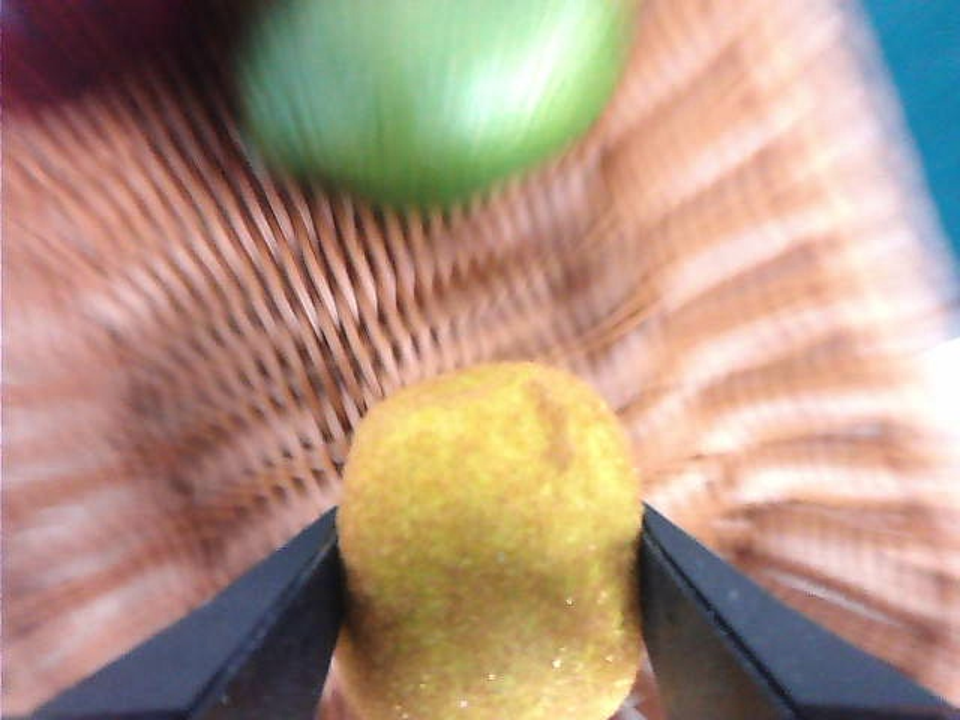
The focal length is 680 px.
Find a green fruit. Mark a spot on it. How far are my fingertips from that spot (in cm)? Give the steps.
Where the fingertips would meet: at (496, 524), depth ≈ 12.3 cm
Green fruit: at (426, 89), depth ≈ 13.4 cm
Forward = object depth - fingertip depth = 13.4 - 12.3 = 1.1 cm
Right of the fingertips ≈ -1.4 cm
Down from the fingertips ≈ -8.3 cm
Distance = √(forward² + right² + down²) = √(1.1² + (-1.4)² + (-8.3)²) = 8.5 cm
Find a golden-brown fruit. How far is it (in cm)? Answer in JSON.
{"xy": [489, 540], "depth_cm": 10.0}
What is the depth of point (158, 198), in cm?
17.8
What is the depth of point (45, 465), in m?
0.150
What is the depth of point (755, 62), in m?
0.134
